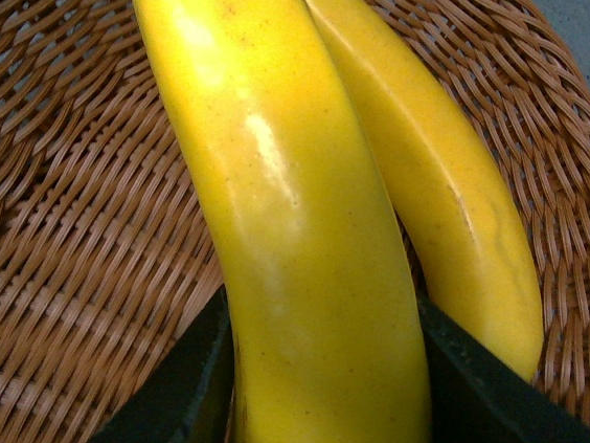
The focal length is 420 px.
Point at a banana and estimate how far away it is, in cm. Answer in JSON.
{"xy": [298, 211], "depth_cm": 6.9}
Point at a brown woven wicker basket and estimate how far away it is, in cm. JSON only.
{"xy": [72, 260], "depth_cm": 15.9}
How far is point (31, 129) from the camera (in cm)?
15.3
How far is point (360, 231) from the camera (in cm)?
7.1
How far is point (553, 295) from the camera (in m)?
0.16
